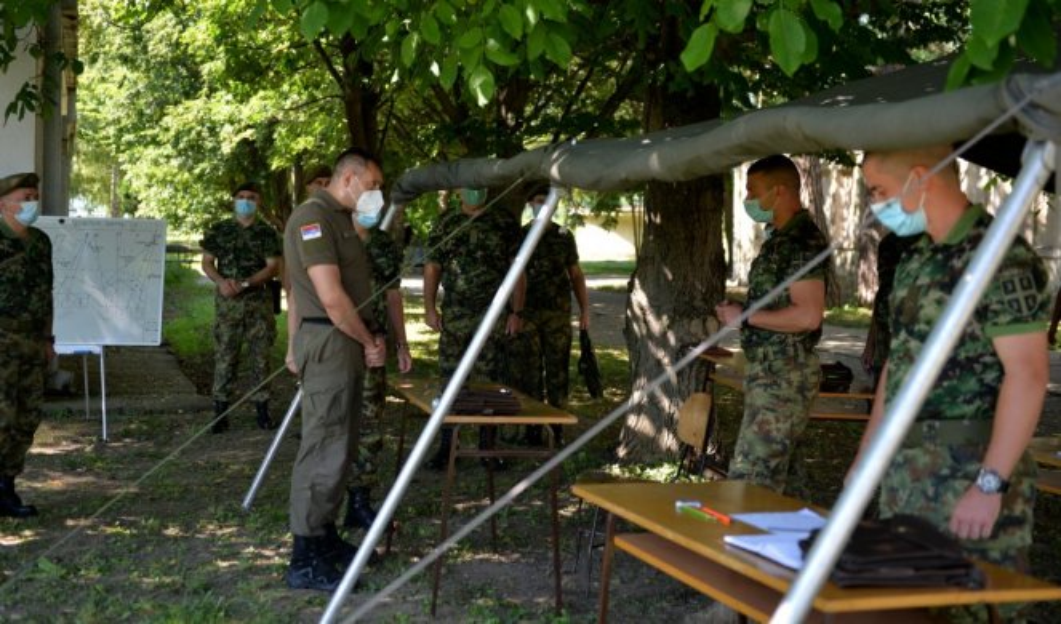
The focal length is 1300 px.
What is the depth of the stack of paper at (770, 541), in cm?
370.8
